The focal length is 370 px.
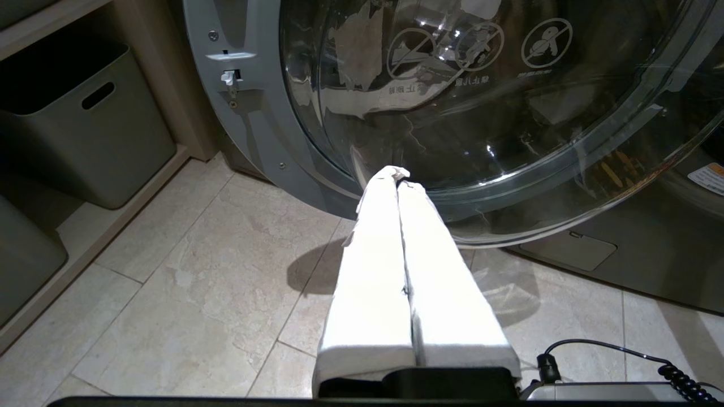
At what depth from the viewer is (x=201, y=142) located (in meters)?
1.029

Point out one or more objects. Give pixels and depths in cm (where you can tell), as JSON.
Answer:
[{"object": "open door", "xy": [452, 113]}, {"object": "tiled floor", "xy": [186, 283], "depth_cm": 85.5}]

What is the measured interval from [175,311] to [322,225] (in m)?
0.391

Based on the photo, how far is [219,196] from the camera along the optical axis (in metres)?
1.019

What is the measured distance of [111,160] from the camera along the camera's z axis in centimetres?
84.8

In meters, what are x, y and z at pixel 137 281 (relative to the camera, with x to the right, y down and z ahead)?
(-0.526, 0.179, 0.857)

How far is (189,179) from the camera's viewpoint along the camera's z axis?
106.3 centimetres

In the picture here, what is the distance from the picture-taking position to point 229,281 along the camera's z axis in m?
0.857

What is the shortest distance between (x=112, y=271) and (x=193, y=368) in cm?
34.0

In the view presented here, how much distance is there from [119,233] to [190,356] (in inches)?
16.13

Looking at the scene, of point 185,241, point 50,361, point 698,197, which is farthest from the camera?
point 185,241

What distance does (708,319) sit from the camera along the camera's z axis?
2.644 ft

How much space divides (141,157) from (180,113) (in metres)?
0.149

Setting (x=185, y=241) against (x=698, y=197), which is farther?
(x=185, y=241)

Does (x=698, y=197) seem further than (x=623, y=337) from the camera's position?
No

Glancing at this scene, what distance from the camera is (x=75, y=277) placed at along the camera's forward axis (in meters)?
0.863

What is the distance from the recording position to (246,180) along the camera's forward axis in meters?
1.060

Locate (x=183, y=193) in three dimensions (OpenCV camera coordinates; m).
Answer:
(-0.499, -0.034, 1.028)
